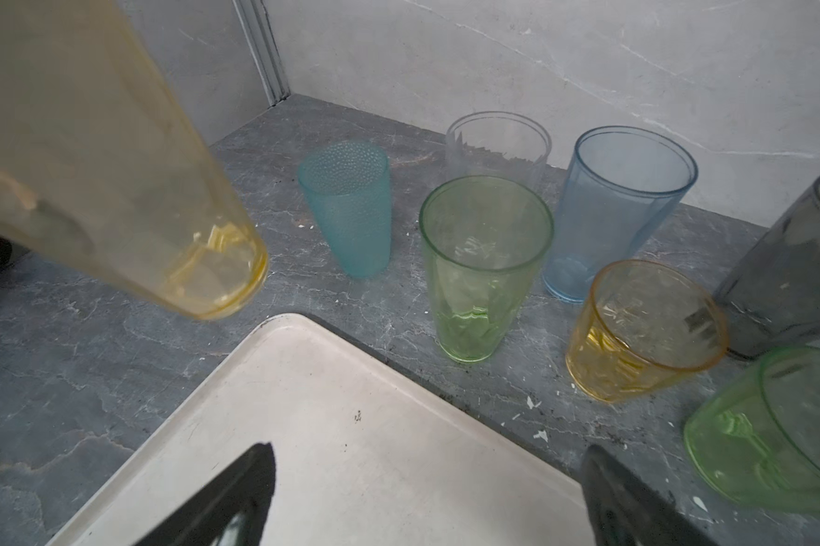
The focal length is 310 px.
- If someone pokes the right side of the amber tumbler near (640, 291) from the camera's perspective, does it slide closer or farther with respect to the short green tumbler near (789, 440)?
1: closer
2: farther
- 2
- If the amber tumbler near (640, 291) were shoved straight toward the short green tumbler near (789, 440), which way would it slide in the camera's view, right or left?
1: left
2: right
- 2
